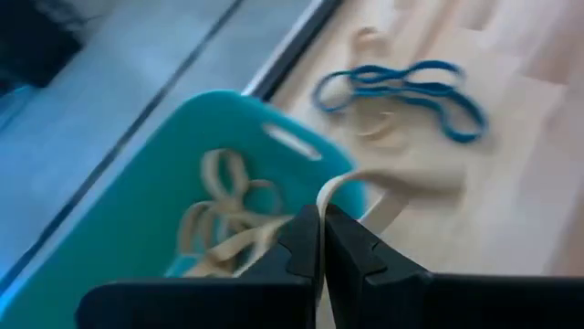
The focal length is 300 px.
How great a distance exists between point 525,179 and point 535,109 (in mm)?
76

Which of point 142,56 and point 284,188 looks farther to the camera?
point 142,56

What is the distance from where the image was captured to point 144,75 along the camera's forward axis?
1912 millimetres

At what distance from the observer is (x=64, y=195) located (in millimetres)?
1665

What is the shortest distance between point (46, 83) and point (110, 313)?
2882mm

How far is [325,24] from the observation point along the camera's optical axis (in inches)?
16.13

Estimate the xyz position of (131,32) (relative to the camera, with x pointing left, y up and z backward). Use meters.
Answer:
(1.200, 0.995, -2.169)

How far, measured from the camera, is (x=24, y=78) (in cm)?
205.8

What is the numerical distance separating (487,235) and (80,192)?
194.1 centimetres

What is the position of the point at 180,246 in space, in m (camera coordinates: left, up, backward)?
(0.115, -0.080, -0.297)

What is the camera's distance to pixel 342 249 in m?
0.073

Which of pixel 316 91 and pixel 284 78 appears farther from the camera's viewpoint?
pixel 284 78

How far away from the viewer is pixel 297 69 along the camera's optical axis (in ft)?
1.281

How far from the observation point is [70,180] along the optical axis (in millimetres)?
1699

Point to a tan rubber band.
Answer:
[375, 175]

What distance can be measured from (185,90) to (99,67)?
2.840ft

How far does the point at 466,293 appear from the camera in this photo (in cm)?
3.5

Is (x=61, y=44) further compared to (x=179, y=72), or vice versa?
(x=61, y=44)
